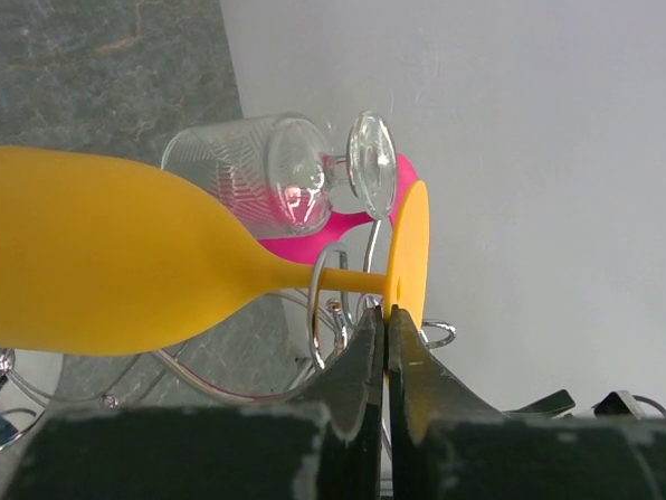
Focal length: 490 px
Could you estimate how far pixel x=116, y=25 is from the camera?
57.8 centimetres

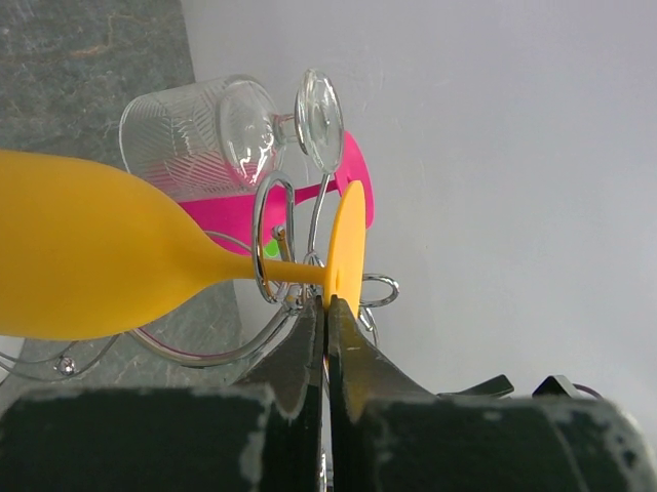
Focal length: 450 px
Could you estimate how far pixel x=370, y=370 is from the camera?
8.3 centimetres

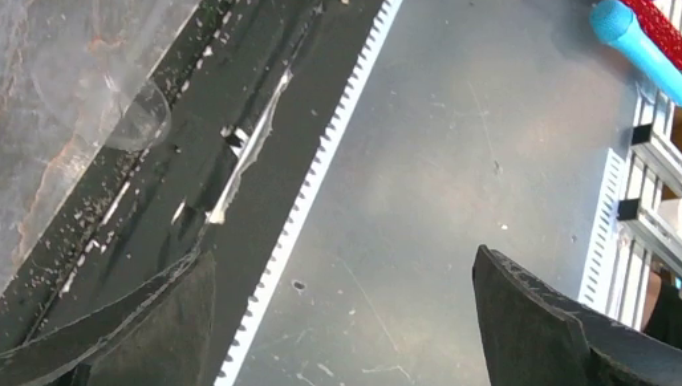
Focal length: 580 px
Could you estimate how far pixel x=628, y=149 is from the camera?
72.5 centimetres

